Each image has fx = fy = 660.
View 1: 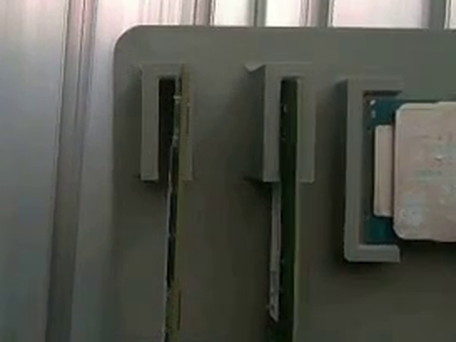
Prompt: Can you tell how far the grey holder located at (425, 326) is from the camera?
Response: 23.1cm

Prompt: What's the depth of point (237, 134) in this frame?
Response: 21.9cm

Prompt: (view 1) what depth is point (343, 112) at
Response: 21.8cm

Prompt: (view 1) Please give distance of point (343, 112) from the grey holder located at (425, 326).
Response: 7.7cm

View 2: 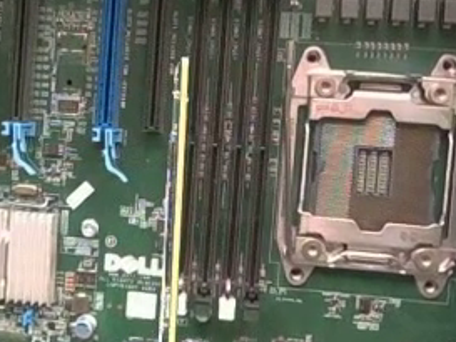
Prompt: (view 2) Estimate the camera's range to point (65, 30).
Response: 29.2cm

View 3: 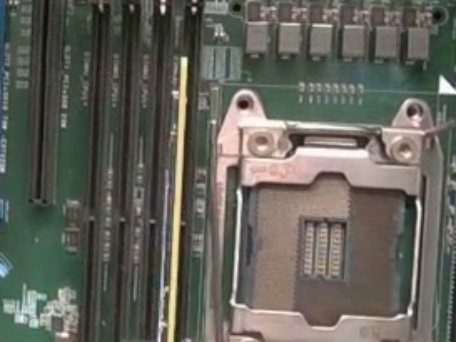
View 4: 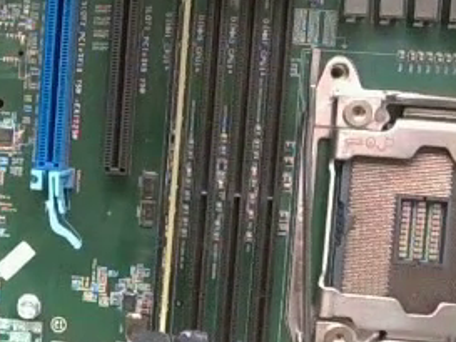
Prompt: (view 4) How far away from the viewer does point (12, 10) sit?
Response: 20.5cm

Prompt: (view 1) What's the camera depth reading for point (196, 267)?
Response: 21.9cm

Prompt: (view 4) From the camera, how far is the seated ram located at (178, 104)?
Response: 19.5cm

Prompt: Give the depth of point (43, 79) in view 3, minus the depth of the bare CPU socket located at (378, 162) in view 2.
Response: -8.2cm

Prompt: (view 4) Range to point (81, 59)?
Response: 20.7cm

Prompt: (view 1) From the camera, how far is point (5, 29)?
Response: 21.4cm

